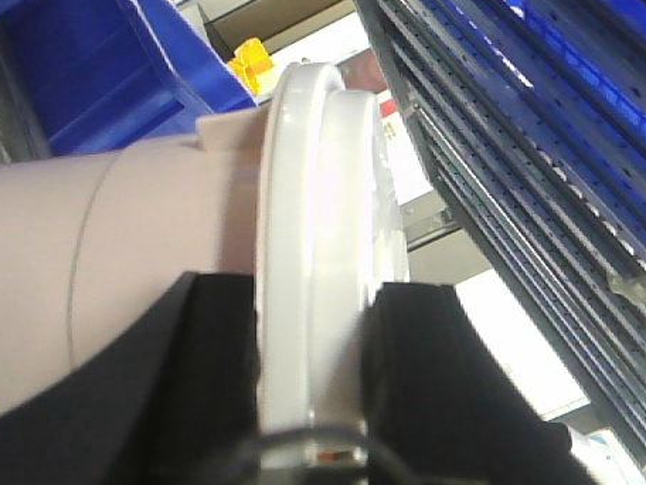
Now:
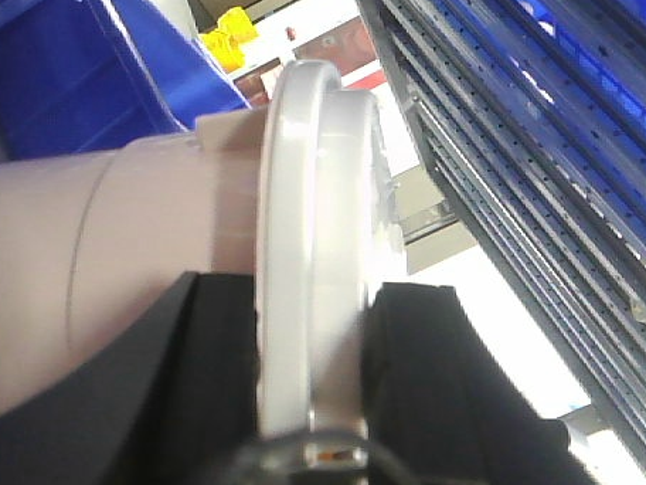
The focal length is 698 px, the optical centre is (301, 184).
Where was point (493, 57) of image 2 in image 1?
[476, 47]
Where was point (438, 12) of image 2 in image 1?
[428, 10]
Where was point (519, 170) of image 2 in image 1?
[506, 160]
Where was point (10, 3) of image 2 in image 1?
out of view
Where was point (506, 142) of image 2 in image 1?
[492, 131]
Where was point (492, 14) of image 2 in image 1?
[469, 1]
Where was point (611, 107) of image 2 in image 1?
[571, 75]
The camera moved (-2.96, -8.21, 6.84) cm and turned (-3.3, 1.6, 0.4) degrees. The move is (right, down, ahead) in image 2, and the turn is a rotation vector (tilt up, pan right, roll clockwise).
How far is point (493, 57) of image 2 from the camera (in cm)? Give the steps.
Match in image 1: (476, 47)
Lens distortion: small
Corrected for the turn = (476, 47) rotated by (3.3, -1.6, -0.4) degrees = (456, 5)
Disparity in y = 5 - 57 = -52 px
Pixels from centre = 5 - 184 = -179 px
Depth = (focal length * move down - pixels from centre * move ahead) / disparity = (698 * (-8.21) - (-179) * 6.84) / (-52) = (-5730.58 - (-1224.36)) / (-52) = -4506.22 / (-52) = 86.7 cm
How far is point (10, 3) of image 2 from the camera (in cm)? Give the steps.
Match in image 1: out of view, so can't triangulate
Depth ≈ 54.6 cm
